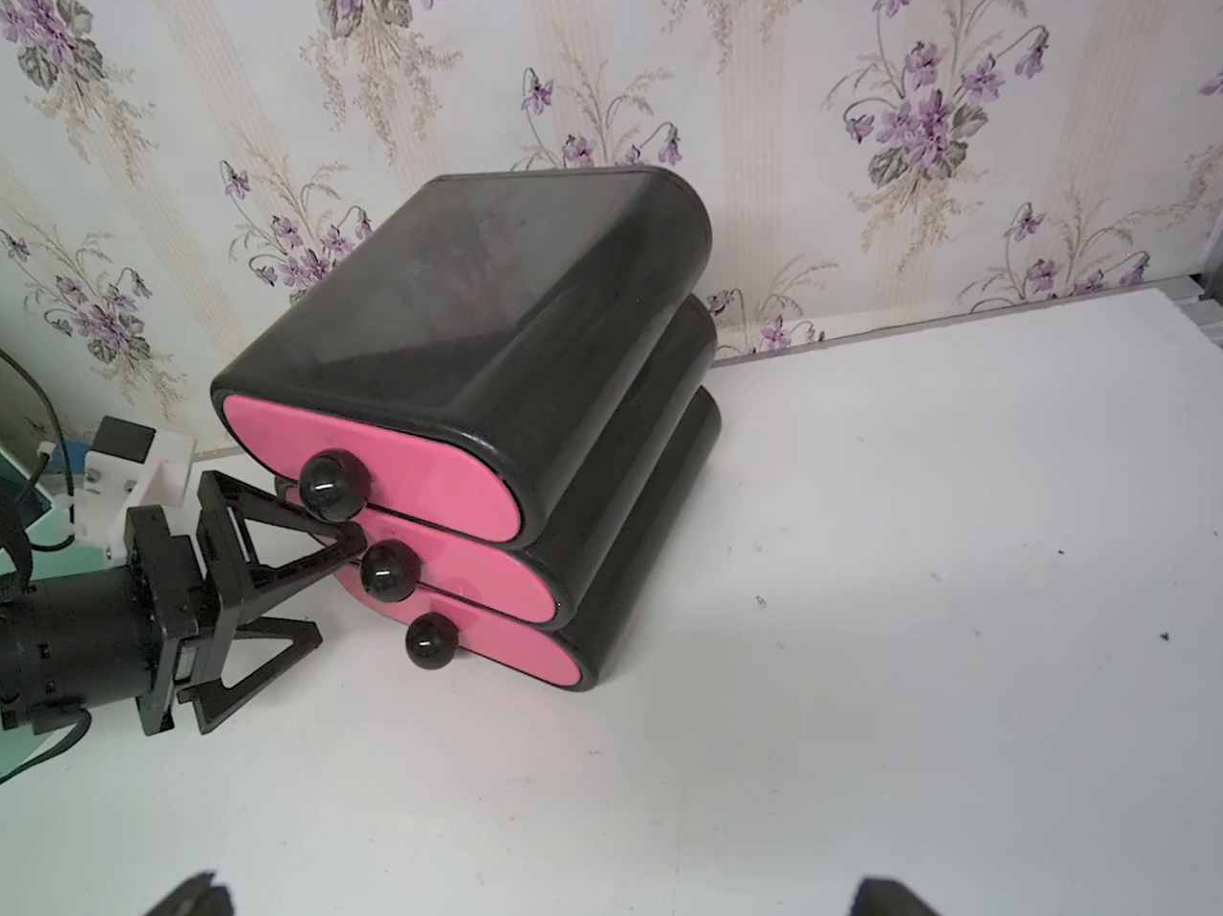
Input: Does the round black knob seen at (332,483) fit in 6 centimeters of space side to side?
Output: Yes
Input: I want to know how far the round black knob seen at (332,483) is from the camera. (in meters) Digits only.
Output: 0.279
